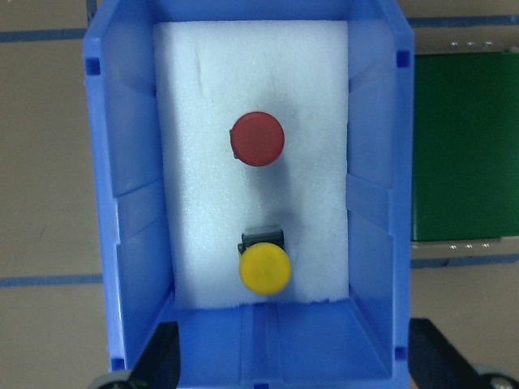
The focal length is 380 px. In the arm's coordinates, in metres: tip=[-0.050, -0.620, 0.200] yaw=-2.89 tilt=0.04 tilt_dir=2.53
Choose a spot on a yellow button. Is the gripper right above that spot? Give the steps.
Yellow button: at (265, 269)
Where the gripper would land: (273, 245)
Offset right in the picture ≈ -0.006 m
Offset up in the picture ≈ -0.018 m
Picture right, in the arm's axes = (cos(yaw), sin(yaw)) = (cos(-2.89), sin(-2.89)) = (-0.969, -0.249)
Picture up, in the arm's axes = (-sin(yaw), cos(yaw)) = (0.249, -0.969)
Move = offset right · picture right + offset up · picture up = -0.006 · (-0.969, -0.249) + (-0.018) · (0.249, -0.969) = (0.001, 0.019) m
Target = tip + move = (-0.050, -0.620) + (0.001, 0.019) = (-0.049, -0.601) m
Distance to move = √(0.001² + 0.019²) = 0.019 m
Lined up (within 0.02 m)? 0.019 < 0.02, so yes
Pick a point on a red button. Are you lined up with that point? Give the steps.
Red button: at (256, 134)
Where the gripper would land: (273, 245)
Offset right in the picture ≈ -0.012 m
Offset up in the picture ≈ 0.086 m
Picture right, in the arm's axes = (cos(yaw), sin(yaw)) = (cos(-2.89), sin(-2.89)) = (-0.969, -0.249)
Picture up, in the arm's axes = (-sin(yaw), cos(yaw)) = (0.249, -0.969)
Move = offset right · picture right + offset up · picture up = -0.012 · (-0.969, -0.249) + 0.086 · (0.249, -0.969) = (0.033, -0.080) m
Target = tip + move = (-0.050, -0.620) + (0.033, -0.080) = (-0.017, -0.700) m
Distance to move = √(0.033² + (-0.080)²) = 0.087 m
Lined up (within 0.02 m)? 0.087 ≥ 0.02, so no
